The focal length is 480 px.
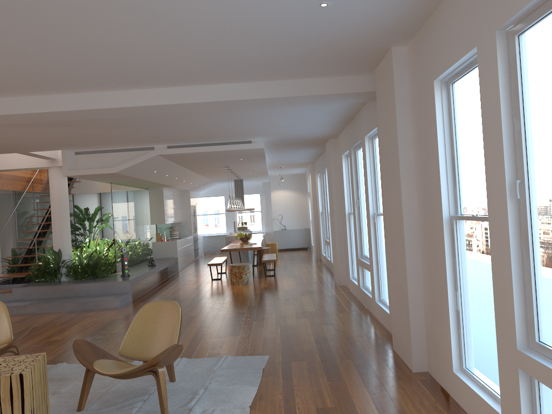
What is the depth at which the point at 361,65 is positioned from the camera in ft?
15.1

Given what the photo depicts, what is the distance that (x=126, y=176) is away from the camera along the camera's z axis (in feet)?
29.2

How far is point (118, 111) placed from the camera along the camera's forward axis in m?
5.11

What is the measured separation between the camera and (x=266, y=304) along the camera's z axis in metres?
7.45

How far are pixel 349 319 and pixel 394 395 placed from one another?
2520mm

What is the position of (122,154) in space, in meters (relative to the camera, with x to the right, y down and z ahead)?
(-2.63, -0.89, 8.20)

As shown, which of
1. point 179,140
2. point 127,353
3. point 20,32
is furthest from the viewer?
point 179,140

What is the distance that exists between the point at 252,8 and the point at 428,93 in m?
1.47

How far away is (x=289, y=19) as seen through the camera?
11.1 feet

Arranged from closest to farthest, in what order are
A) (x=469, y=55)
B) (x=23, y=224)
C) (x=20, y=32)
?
(x=469, y=55)
(x=20, y=32)
(x=23, y=224)

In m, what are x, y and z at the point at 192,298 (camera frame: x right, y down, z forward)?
(-1.48, 1.62, 8.46)

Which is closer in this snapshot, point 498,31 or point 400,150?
point 498,31

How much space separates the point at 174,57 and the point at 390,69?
187cm

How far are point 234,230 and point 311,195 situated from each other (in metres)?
2.86

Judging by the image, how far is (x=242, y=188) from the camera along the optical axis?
15350 mm

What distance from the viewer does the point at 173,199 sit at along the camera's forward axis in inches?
559

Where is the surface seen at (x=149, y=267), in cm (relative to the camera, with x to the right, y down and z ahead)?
(-281, 135, 1061)

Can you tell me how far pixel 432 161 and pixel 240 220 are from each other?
14699 millimetres

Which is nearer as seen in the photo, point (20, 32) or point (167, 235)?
point (20, 32)

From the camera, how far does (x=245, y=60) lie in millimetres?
4220

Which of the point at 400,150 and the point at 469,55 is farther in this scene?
the point at 400,150

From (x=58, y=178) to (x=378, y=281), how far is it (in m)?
6.48

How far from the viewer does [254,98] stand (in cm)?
494
